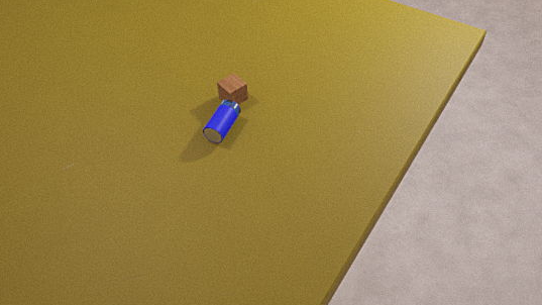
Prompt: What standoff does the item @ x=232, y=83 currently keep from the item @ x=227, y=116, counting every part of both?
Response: 0.3 inches

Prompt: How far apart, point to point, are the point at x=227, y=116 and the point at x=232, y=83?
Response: 2.1 inches

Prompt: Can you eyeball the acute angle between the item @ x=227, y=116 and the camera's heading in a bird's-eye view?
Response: 25°

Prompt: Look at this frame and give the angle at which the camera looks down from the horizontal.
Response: 50°

